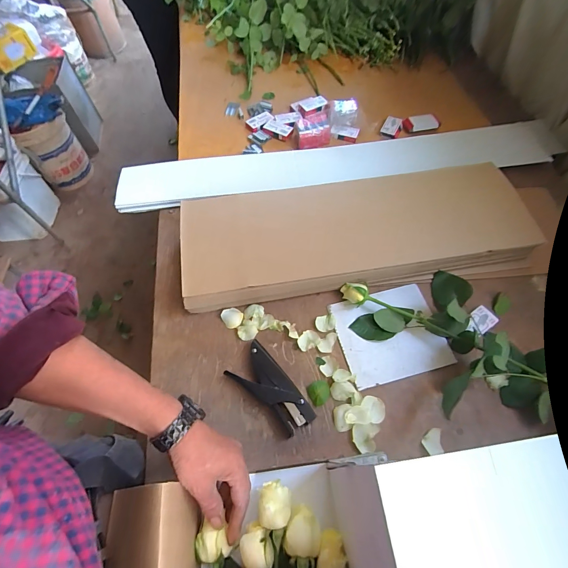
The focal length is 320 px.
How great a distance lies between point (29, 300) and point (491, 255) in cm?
68.4

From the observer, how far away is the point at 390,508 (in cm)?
25.6

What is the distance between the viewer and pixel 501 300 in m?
0.576

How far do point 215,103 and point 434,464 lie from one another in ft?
3.109

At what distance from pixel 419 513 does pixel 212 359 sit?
1.189 ft

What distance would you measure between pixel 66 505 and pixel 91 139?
1.969 meters

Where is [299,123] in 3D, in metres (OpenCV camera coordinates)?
(0.037, -0.379, 0.756)

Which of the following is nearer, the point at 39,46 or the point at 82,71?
the point at 39,46

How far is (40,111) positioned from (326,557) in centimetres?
183.6

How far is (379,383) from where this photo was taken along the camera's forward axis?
509mm

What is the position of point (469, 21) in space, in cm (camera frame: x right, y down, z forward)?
(54.4, -76.9, 93.8)

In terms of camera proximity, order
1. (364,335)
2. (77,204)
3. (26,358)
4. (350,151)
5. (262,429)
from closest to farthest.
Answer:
(26,358), (262,429), (364,335), (350,151), (77,204)

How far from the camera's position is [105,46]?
6.859ft

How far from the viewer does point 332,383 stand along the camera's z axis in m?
0.508

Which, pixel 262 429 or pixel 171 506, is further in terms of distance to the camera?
pixel 262 429

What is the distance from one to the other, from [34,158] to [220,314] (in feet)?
4.871

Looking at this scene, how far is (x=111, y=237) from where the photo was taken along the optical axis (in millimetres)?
1563

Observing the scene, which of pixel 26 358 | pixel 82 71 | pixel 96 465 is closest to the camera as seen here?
pixel 26 358

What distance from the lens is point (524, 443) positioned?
32.5cm

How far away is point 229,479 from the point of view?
0.358 m

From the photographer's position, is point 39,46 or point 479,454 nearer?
point 479,454

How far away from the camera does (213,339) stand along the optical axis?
1.819 feet

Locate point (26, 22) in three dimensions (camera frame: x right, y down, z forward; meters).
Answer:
(-1.291, -1.315, 1.606)
